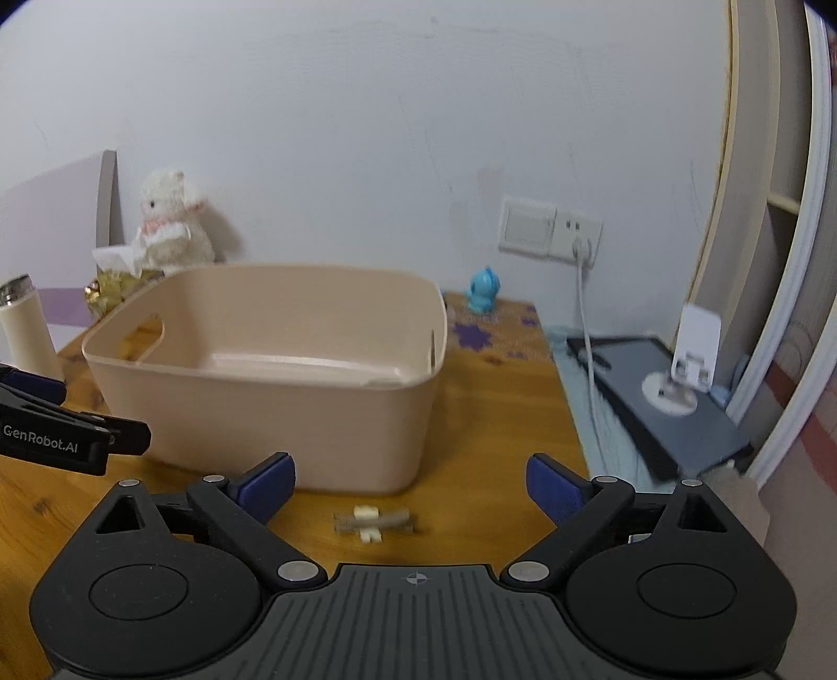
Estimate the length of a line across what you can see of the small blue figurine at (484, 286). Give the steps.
Real size ≈ 7.5 cm
Edge pixels: (475, 313), (491, 268)
Size in pixels = √((491 − 475)² + (313 − 268)²) = 48 px
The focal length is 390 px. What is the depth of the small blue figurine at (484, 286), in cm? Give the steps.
Depth = focal length × real size ÷ size in pixels = 390 × 7.5 ÷ 48 = 60.9 cm
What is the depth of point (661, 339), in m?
0.677
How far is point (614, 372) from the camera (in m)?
0.554
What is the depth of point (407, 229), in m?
0.624
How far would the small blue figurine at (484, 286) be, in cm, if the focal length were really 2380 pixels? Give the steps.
Depth = focal length × real size ÷ size in pixels = 2380 × 7.5 ÷ 48 = 371.9 cm
